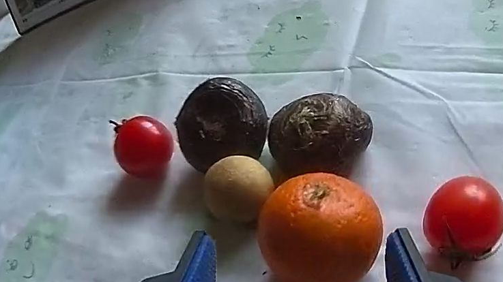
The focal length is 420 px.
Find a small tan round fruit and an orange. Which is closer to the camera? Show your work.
Small tan round fruit: pixel (237, 186), depth ≈ 14.9 cm
Orange: pixel (321, 229), depth ≈ 11.7 cm
Comparison: 11.7 < 14.9
Closer: orange
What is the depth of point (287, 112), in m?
0.166
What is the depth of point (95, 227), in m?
0.179
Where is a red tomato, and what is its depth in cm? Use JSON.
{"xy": [142, 142], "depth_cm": 18.0}
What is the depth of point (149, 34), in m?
0.285
